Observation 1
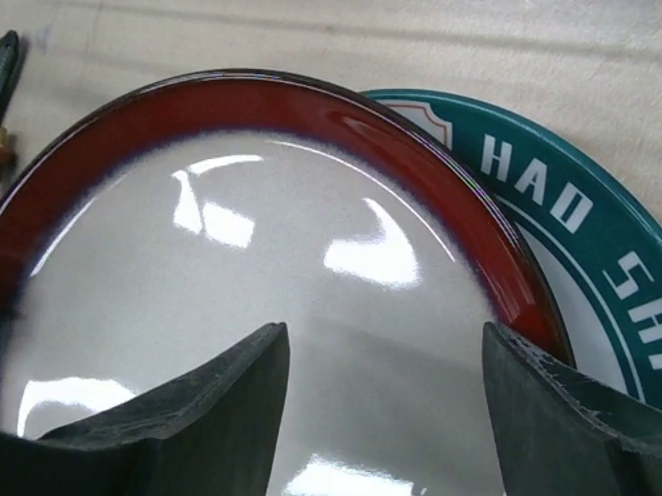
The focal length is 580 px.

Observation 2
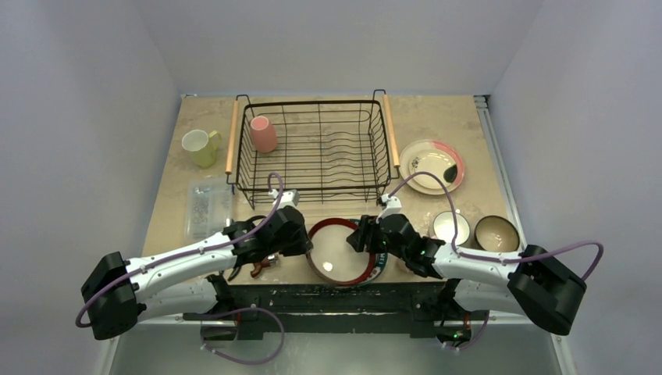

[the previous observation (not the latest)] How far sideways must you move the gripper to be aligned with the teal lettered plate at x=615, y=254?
right by 5.5 centimetres
